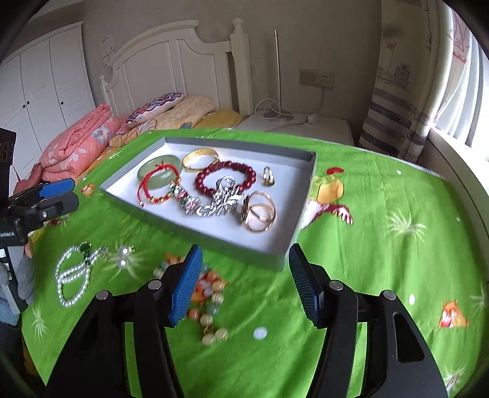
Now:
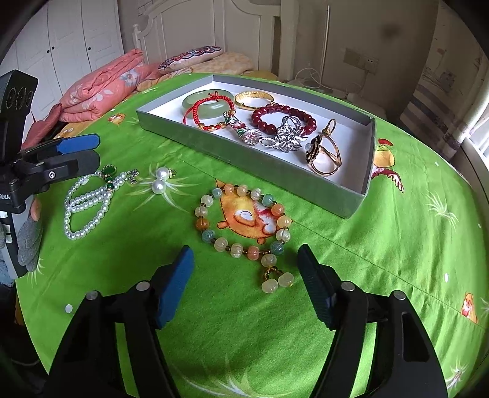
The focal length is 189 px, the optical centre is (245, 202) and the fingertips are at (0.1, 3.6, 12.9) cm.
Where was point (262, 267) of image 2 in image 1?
[201, 325]
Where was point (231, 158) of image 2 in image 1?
[175, 231]
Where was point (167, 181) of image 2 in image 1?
[129, 256]
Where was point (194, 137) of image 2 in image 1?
[145, 214]
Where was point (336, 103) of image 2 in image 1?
[275, 146]
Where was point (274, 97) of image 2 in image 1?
[219, 152]
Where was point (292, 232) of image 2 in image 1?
[226, 293]
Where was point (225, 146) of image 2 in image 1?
[168, 222]
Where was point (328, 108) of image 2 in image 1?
[269, 152]
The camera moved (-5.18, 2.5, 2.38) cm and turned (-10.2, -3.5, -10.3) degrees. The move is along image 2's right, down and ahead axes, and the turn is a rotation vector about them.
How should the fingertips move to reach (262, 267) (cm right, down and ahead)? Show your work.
In image 1: (201, 325)
Lens distortion: too large to triangulate
Depth by eye ≈ 12.0 cm
Right of the camera ≈ 1.1 cm
Down from the camera ≈ 4.3 cm
Offset = (right, down, depth) − fingertips = (1.1, 4.3, 12.0) − (0.1, 3.6, 12.9) = (1.0, 0.7, -0.9) cm
If I closed now, would that point be between the fingertips? yes
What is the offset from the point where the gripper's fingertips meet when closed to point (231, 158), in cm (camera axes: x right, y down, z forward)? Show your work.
In image 1: (175, 231)
Lens distortion: too large to triangulate
Depth by eye ≈ 16.9 cm
Right of the camera = (x − centre x) × depth ÷ focal length = (231 − 245) × 16.9 ÷ 189 = -1.3 cm
Down from the camera = (y − centre y) × depth ÷ focal length = (158 − 202) × 16.9 ÷ 189 = -3.9 cm
Offset = (right, down, depth) − fingertips = (-1.3, -3.9, 16.9) − (0.1, 3.6, 12.9) = (-1.4, -7.5, 4.0) cm
If I closed now, would that point be between the fingertips? no
